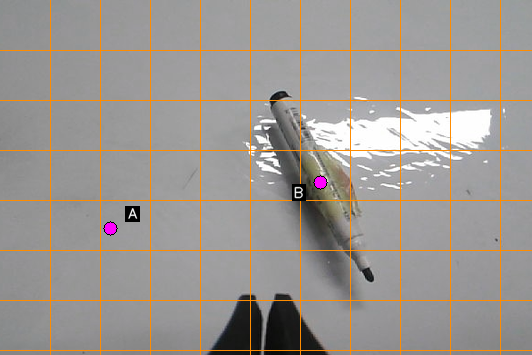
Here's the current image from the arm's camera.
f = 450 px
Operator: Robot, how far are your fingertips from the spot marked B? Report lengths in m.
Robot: 0.159 m
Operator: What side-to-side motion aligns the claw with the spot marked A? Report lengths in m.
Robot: left: 0.093 m
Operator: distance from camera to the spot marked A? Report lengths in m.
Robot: 0.277 m
